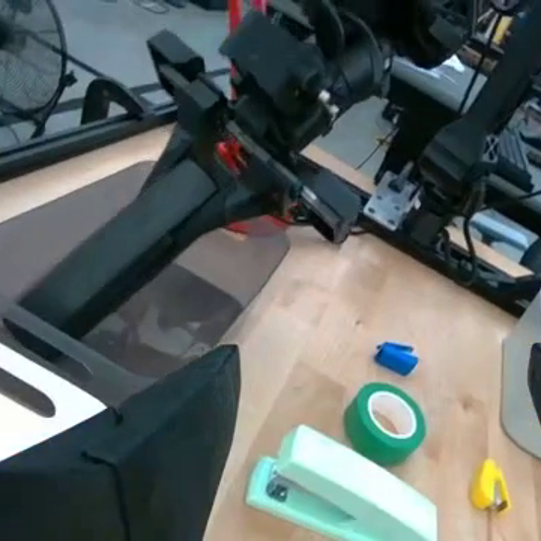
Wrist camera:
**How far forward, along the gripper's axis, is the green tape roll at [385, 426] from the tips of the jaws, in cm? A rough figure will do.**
Something like 22 cm.

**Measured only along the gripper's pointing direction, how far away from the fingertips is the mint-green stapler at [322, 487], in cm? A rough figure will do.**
Looks like 13 cm.

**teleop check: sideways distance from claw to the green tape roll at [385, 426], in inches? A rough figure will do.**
Roughly 1 in right for the green tape roll at [385, 426].

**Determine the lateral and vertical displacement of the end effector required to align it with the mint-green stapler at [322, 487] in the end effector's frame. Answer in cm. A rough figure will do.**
The alignment correction needed for the mint-green stapler at [322, 487] in the gripper's own frame is 2 cm left and 16 cm down.

